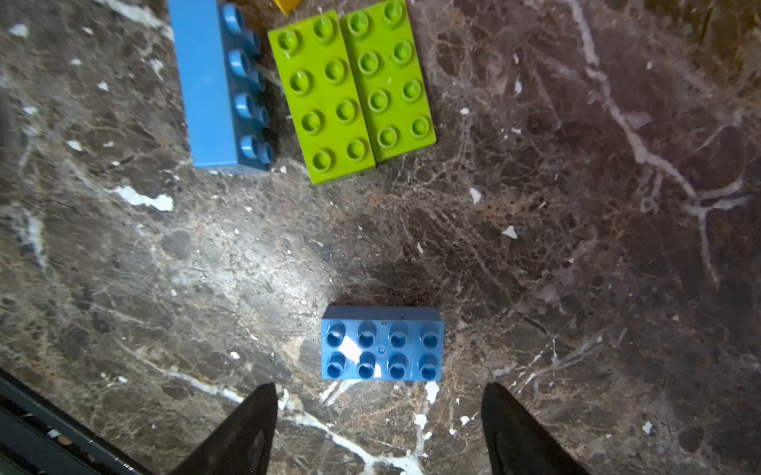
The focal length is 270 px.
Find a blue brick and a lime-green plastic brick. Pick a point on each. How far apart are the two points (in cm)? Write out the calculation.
Blue brick: pixel (381, 343), depth ≈ 13.8 cm
Lime-green plastic brick: pixel (307, 45), depth ≈ 11.7 cm
Difference in the image plane ≈ 13.4 cm
Depth difference = 13.8 − 11.7 = 2.1 cm
Distance = √(difference in the image plane² + depth difference²) = √(13.4² + 2.1²) = 13.6 cm
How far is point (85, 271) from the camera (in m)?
0.152
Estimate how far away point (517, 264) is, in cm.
15.1
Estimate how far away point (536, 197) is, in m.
0.146
